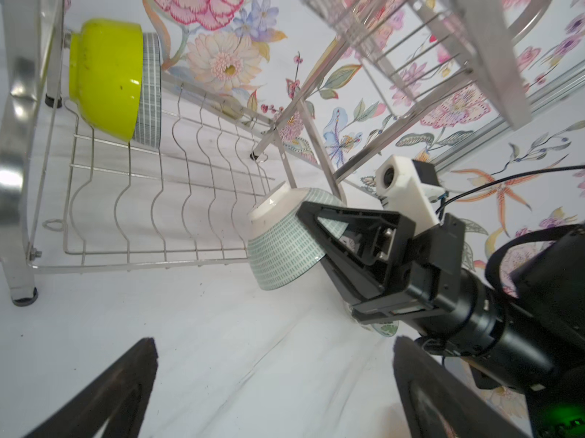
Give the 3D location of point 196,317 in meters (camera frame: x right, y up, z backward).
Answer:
(-0.116, -0.110, -0.289)

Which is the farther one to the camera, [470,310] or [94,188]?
[94,188]

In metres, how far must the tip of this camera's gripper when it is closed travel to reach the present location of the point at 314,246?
0.110

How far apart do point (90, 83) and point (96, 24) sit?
5.0 centimetres

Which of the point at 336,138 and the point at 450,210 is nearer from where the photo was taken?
the point at 336,138

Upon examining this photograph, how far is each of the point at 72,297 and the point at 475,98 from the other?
851 millimetres

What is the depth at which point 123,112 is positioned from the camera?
8.75 inches

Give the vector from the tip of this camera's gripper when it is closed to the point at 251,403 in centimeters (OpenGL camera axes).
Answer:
(-4.1, -15.2, -19.2)

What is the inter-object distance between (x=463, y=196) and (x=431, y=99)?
575 millimetres

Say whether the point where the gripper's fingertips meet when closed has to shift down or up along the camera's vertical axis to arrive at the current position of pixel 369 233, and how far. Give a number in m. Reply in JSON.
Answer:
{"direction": "up", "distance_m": 0.038}

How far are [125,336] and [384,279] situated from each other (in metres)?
0.247

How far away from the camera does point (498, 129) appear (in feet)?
2.251

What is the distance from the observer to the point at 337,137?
0.675 metres

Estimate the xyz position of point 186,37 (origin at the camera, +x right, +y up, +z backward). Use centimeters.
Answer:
(-19.0, 30.3, -41.8)

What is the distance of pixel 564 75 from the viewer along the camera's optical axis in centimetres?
60.7

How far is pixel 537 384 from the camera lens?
0.593 ft

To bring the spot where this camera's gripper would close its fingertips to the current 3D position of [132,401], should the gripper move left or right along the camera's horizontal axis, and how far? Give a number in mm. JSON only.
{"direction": "left", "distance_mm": 46}

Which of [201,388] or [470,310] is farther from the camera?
[201,388]

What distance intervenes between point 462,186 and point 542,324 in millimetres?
667

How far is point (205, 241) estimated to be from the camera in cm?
34.3

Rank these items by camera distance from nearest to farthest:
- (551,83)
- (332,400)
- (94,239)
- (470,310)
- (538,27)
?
(470,310) < (94,239) < (332,400) < (538,27) < (551,83)

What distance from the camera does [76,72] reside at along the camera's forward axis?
0.656 ft

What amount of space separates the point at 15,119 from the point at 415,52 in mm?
633

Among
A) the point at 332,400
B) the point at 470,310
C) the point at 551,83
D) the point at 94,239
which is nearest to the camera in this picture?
the point at 470,310

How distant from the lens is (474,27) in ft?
0.386

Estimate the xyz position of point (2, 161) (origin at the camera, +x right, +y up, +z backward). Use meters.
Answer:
(-0.155, 0.029, -0.120)

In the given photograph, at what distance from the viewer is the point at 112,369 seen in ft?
0.238
